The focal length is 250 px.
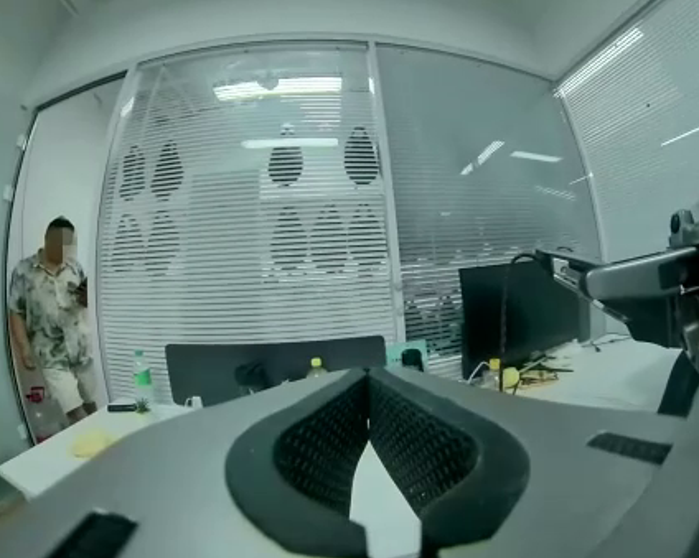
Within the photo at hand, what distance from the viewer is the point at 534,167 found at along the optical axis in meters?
1.00

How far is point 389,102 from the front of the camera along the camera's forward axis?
36.52 inches

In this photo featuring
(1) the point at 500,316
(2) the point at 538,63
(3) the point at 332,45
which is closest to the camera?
(1) the point at 500,316

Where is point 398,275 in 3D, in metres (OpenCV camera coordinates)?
(0.177, -0.011, 0.897)

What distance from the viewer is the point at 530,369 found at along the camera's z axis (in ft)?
2.70

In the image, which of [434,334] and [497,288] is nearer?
[497,288]

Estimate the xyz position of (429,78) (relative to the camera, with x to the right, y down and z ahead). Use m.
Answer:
(0.386, -0.976, 0.946)

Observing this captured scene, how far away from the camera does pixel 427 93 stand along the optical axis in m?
0.94

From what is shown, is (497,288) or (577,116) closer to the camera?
(497,288)

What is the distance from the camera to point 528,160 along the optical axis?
1.00 metres

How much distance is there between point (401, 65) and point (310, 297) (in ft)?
3.84

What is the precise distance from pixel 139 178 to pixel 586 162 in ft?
7.66

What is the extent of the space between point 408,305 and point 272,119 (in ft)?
3.08

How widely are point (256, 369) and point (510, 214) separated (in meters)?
1.19

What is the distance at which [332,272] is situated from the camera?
3.013ft

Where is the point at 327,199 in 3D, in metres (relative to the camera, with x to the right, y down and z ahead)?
(-0.087, -0.302, 0.917)

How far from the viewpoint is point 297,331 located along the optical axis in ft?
2.96

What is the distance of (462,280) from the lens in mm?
770

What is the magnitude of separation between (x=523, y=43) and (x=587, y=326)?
1.85 meters

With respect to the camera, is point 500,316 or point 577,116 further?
point 577,116

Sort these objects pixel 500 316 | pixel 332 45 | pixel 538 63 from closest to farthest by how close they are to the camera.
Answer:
pixel 500 316 < pixel 332 45 < pixel 538 63

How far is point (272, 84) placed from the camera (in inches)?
34.82

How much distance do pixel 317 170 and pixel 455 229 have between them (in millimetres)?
611
